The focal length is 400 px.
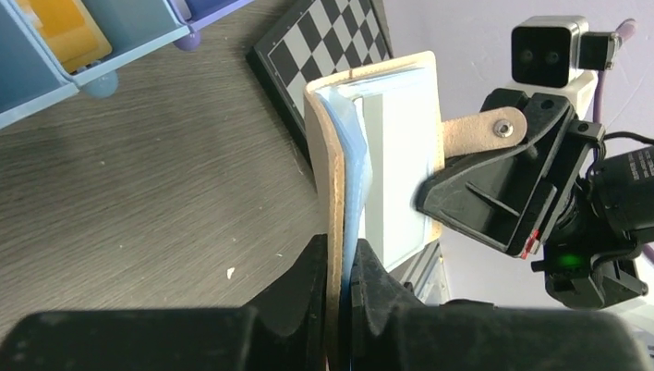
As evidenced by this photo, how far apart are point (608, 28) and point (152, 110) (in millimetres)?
666

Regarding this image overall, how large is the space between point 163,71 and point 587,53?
0.292 m

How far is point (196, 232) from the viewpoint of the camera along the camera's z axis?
30.7 centimetres

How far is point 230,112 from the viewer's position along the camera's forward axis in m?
0.352

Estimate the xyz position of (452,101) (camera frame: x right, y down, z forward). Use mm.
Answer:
(232, -155, 729)

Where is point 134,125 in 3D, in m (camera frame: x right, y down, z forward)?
(-0.129, -0.040, 0.273)

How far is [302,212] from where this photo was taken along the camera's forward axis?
16.87 inches

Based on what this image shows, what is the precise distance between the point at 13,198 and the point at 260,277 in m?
0.197

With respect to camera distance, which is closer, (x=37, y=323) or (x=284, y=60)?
(x=37, y=323)

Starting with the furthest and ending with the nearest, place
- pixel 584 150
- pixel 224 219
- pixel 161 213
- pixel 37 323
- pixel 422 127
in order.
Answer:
pixel 224 219 → pixel 161 213 → pixel 584 150 → pixel 422 127 → pixel 37 323

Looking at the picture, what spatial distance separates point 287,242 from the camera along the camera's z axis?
0.402 m

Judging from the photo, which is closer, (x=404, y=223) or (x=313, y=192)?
(x=404, y=223)

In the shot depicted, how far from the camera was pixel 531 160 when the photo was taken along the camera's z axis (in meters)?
0.237

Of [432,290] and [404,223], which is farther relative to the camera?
[432,290]

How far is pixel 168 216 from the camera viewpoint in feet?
0.945

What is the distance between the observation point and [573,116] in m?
0.240

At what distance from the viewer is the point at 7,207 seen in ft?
0.682

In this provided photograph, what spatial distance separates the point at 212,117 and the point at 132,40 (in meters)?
0.105

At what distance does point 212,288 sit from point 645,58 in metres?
0.696

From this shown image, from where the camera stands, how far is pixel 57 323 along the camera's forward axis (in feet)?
0.112

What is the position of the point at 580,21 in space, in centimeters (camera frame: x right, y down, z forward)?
(16.3, -10.5, 24.9)

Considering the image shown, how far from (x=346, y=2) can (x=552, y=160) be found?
1.252 feet

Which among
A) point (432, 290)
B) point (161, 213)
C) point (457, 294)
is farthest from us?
point (457, 294)
